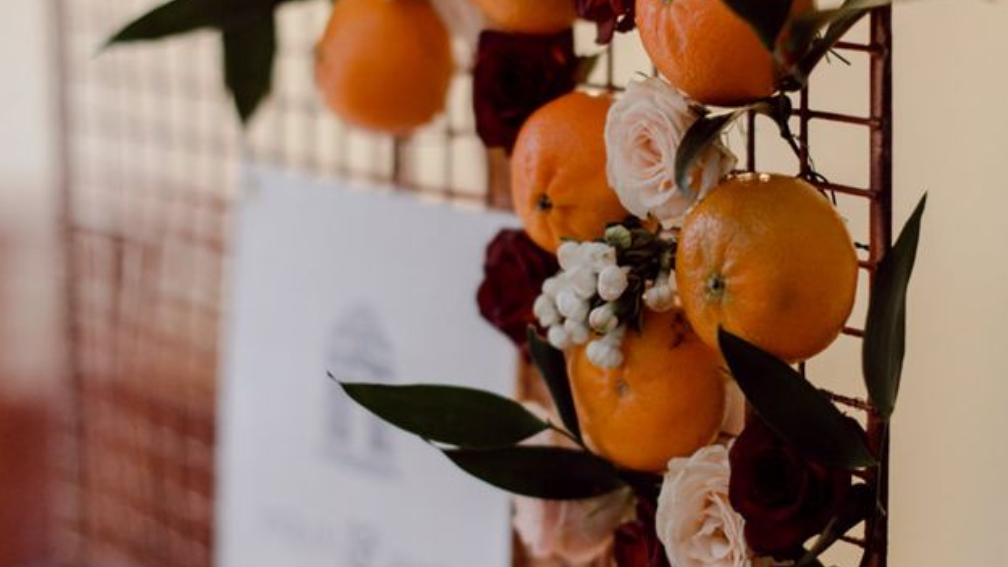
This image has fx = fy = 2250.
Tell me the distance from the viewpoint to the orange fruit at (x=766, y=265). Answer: Roughly 704 millimeters from the viewpoint.
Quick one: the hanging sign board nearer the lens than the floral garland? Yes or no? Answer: no
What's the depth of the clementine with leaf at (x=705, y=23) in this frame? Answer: Close to 701 millimeters.
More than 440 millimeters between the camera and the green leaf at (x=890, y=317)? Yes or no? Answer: yes
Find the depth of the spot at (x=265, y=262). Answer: The depth is 982 millimeters.
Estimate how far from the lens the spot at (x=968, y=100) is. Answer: The depth is 791 millimeters.
